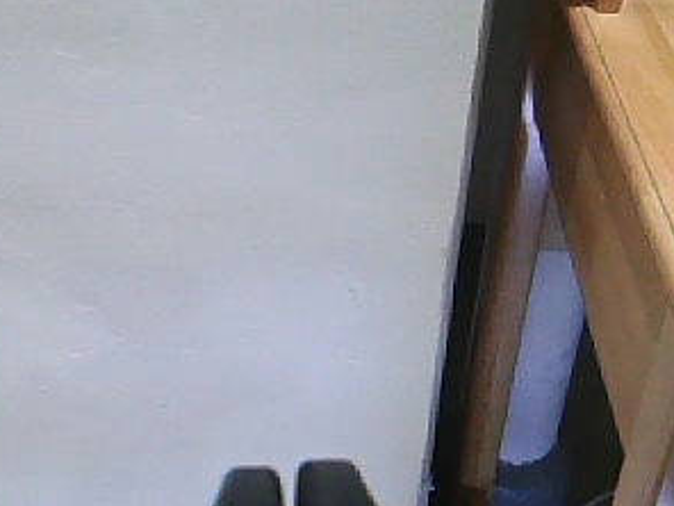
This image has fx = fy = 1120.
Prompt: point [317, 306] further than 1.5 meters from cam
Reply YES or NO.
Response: NO.

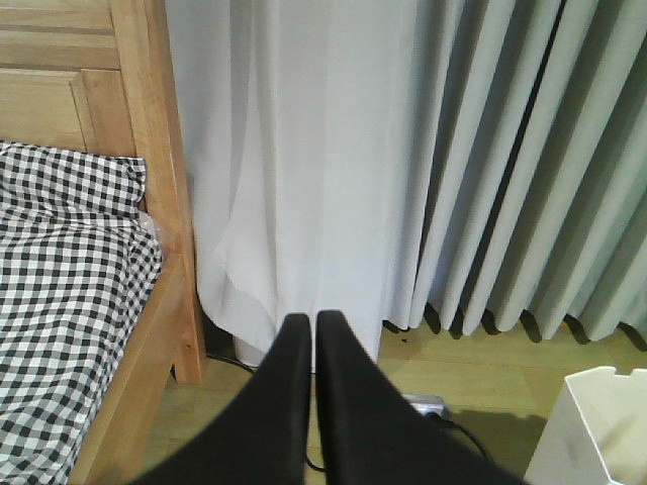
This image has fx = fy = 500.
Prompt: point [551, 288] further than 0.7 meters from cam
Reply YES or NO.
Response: YES.

